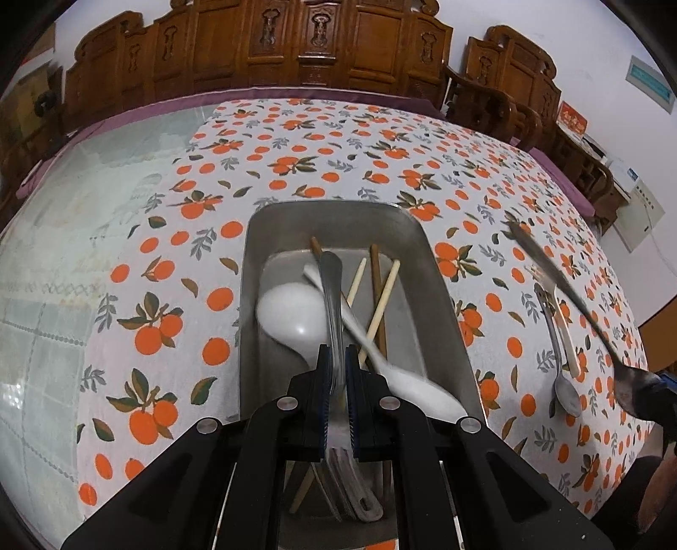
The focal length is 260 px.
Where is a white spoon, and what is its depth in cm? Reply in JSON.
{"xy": [290, 312], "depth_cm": 16.1}
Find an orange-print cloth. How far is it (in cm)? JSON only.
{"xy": [165, 352], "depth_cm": 15.6}
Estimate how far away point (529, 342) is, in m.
0.201
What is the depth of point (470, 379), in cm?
13.0
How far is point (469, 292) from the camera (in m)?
0.222
